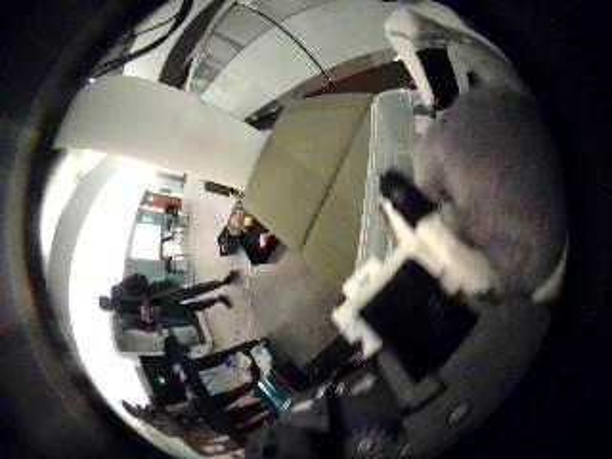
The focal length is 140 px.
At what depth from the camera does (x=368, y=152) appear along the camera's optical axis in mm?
443

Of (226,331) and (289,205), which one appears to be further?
(226,331)

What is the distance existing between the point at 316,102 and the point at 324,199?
1.888 ft

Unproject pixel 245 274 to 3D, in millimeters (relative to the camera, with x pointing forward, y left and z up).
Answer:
(1559, 678, -559)

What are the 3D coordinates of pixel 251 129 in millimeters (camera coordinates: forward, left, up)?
(970, 418, 770)

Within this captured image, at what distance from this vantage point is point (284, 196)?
655 millimetres

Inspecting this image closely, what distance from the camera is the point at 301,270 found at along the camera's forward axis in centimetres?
111.1

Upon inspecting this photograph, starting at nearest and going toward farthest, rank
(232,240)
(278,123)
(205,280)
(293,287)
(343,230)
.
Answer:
(343,230), (278,123), (293,287), (232,240), (205,280)

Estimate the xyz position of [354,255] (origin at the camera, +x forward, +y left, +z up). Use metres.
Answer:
(0.433, -0.157, -0.091)

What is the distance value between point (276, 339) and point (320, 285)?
79.9 centimetres

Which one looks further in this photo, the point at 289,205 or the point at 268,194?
the point at 268,194

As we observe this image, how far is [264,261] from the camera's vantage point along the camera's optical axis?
1327 millimetres

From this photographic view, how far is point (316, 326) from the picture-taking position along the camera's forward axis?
0.963 m

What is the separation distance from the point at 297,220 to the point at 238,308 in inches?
66.73

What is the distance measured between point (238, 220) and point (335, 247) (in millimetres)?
1309

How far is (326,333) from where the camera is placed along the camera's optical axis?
90.8cm

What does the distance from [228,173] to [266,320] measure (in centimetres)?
138.9

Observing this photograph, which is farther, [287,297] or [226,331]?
[226,331]

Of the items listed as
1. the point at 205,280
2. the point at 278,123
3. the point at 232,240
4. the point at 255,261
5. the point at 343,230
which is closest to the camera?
the point at 343,230

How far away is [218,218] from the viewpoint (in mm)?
2266

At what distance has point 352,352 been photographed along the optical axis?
47.6cm

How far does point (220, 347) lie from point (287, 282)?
2.428 m

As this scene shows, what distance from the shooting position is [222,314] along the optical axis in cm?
187.9
